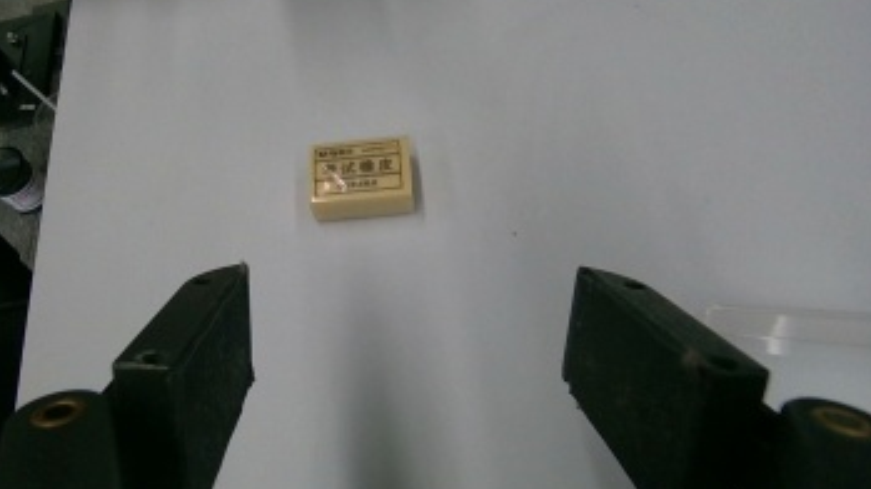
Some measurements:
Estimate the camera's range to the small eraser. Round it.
7 inches
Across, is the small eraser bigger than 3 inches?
no
